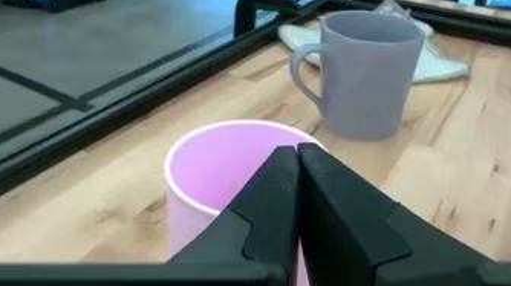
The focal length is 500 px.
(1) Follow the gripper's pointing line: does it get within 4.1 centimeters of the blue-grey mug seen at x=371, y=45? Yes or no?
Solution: No.
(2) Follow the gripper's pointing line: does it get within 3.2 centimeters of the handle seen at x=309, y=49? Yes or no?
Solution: No.
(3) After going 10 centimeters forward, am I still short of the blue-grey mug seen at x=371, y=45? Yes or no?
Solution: Yes.
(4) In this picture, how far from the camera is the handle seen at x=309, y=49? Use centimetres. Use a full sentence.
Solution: The range from the camera to the handle seen at x=309, y=49 is 43.2 centimeters.
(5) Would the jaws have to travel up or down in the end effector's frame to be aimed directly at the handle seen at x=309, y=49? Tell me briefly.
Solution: Go down.
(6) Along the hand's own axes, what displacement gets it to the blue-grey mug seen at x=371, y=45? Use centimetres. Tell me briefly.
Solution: It's 8.7 centimeters right, 5.4 centimeters down and 28.7 centimeters forward.
